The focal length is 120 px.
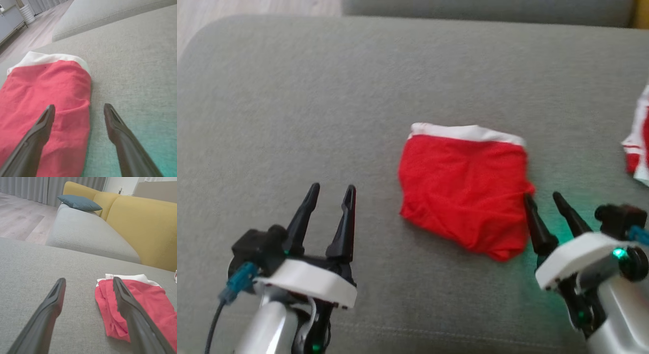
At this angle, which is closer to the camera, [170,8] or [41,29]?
[170,8]

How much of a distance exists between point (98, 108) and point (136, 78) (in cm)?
5.9

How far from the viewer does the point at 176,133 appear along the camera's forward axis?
0.103 m

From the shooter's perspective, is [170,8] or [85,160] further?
[170,8]

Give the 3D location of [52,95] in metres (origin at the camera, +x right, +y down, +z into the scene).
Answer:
(-0.041, 0.009, 0.135)

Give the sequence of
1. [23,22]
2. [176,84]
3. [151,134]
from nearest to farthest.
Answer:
1. [151,134]
2. [176,84]
3. [23,22]

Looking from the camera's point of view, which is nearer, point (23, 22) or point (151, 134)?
point (151, 134)

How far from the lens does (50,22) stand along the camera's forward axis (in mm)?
2315

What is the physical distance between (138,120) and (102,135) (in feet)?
0.125

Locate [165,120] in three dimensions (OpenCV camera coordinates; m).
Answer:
(0.069, 0.029, 0.112)

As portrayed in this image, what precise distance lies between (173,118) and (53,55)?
14.7cm

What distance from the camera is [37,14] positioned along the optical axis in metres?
3.634

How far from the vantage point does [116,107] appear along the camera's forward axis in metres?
0.137

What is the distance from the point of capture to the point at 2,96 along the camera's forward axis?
176 mm

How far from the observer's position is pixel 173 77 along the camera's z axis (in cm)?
13.7

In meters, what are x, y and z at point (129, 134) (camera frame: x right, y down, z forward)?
(0.025, 0.029, 0.075)

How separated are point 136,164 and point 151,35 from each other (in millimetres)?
200

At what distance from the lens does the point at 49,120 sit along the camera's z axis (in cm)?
8.4

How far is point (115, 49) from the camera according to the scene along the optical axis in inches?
8.23

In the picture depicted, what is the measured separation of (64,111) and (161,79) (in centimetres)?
11.0

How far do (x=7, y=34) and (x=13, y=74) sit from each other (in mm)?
2765

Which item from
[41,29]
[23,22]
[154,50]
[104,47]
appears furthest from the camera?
[23,22]

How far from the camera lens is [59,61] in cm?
15.0
